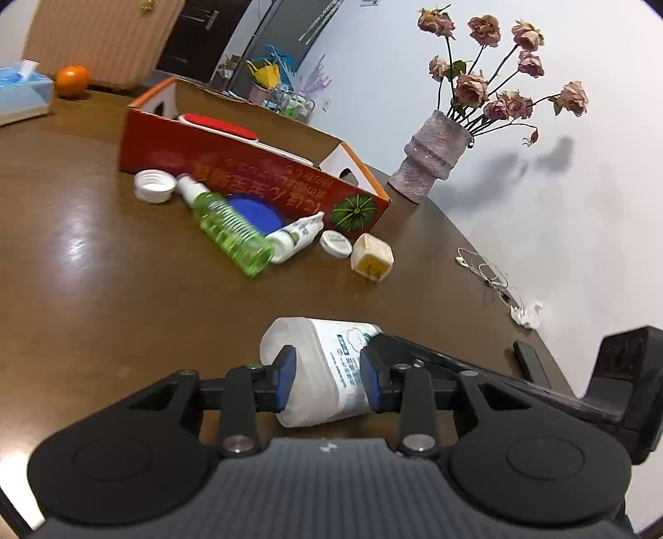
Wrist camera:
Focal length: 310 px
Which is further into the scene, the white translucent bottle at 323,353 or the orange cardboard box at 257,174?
orange cardboard box
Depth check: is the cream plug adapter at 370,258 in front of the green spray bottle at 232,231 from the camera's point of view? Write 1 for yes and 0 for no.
0
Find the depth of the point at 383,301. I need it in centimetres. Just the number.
33.9
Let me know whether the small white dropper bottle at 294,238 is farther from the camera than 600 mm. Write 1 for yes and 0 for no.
0
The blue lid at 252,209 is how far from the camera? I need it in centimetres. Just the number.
31.1
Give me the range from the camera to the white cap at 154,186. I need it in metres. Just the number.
0.246
